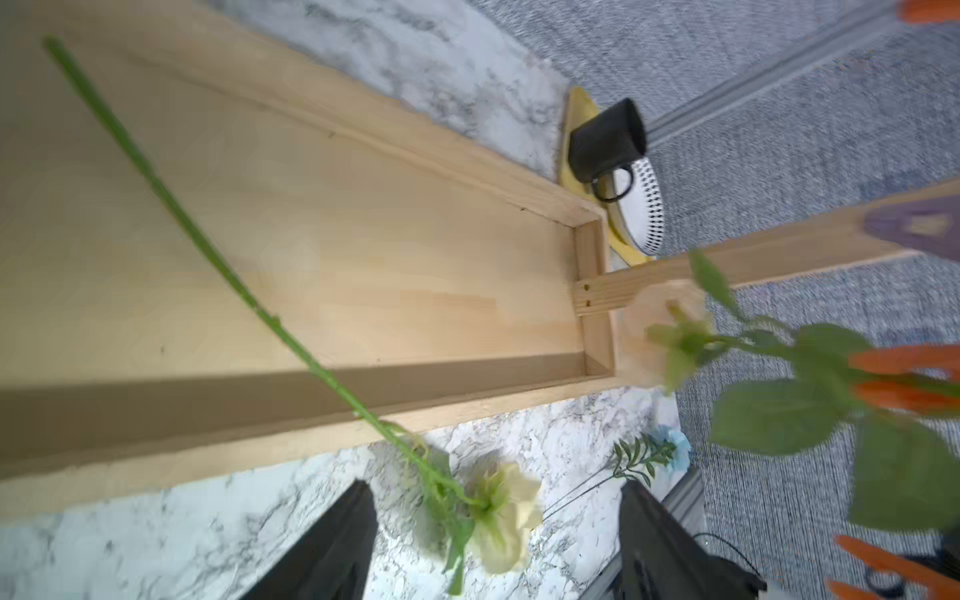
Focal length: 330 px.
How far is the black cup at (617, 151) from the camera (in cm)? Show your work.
Actual size ≈ 11.6 cm
Opposite edges: (576, 177), (645, 134)
Size in pixels = sqrt((645 - 576)^2 + (177 - 134)^2) = 81 px
Depth = focal length * actual size / size in pixels = 330 * 11.6 / 81 = 47.3 cm
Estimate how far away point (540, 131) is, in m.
0.48
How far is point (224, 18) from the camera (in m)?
0.19
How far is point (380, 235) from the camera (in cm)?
28.6
